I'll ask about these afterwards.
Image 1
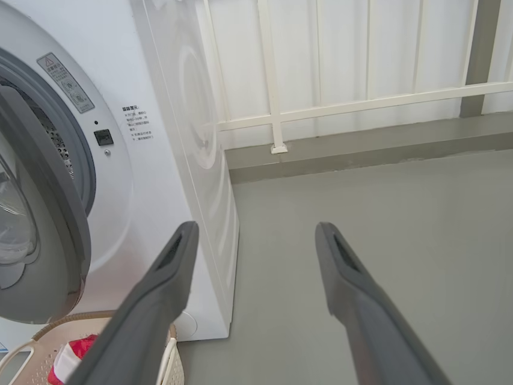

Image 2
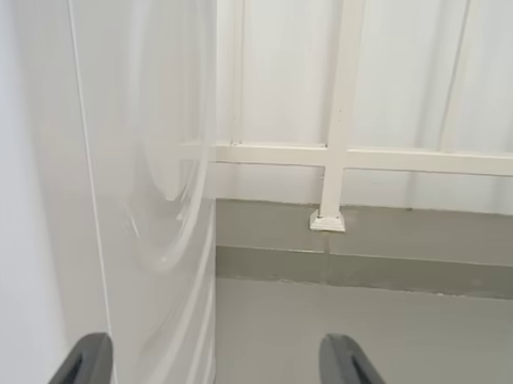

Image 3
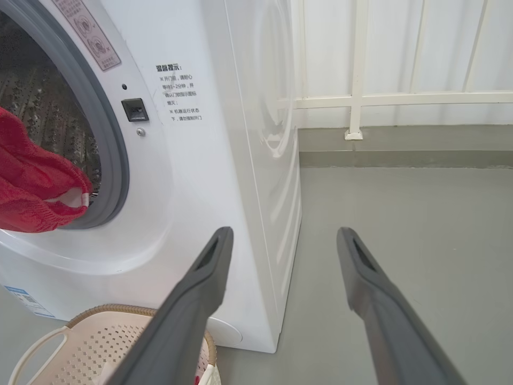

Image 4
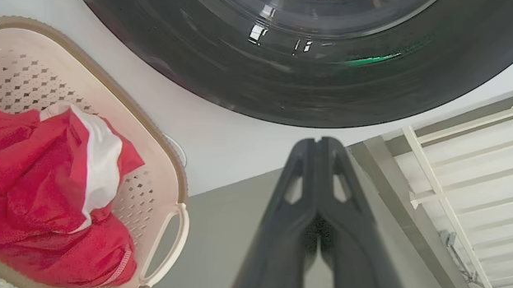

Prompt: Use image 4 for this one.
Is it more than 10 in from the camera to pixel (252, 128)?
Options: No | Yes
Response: Yes

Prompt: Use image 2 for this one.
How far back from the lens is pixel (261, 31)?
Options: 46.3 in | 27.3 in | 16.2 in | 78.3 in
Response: 46.3 in

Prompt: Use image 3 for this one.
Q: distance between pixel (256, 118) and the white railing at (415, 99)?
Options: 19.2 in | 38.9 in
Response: 38.9 in

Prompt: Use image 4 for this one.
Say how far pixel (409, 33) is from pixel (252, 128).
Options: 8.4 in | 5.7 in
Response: 8.4 in

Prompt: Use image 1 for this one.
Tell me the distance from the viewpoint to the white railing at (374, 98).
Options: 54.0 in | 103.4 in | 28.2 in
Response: 54.0 in

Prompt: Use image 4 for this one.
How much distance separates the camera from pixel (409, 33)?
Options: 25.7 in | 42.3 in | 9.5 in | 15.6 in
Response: 15.6 in

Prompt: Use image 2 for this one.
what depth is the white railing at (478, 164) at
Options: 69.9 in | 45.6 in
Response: 45.6 in

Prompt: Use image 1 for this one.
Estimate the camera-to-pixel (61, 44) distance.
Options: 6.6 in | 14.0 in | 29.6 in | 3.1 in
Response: 14.0 in

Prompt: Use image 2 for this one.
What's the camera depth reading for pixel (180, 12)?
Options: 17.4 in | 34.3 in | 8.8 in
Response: 17.4 in

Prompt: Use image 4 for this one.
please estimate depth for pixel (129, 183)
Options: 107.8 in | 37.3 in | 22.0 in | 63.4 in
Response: 22.0 in

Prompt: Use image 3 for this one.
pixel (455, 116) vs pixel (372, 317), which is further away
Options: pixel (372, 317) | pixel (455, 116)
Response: pixel (455, 116)

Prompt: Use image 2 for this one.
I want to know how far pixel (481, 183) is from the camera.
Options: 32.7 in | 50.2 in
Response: 50.2 in

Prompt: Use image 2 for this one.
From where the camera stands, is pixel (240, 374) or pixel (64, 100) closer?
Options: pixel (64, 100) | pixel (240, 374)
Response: pixel (64, 100)

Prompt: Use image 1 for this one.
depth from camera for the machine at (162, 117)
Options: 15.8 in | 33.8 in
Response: 15.8 in

